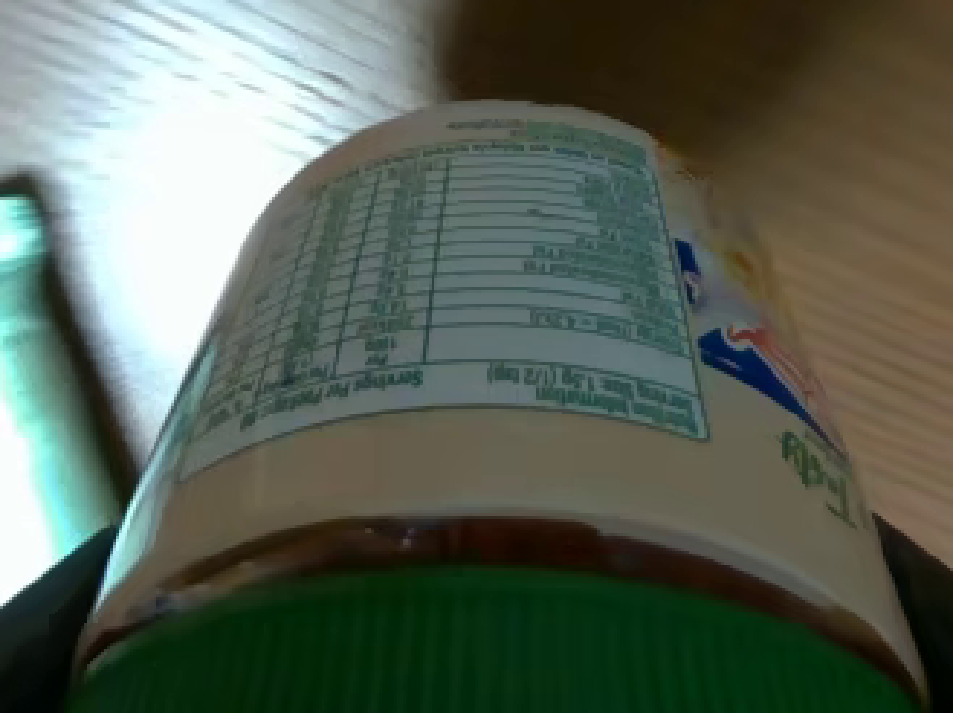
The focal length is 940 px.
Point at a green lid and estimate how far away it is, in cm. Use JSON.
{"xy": [412, 673], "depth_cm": 5.1}
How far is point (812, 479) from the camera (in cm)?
7.0
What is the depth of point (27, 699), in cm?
6.8
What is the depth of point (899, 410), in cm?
17.7
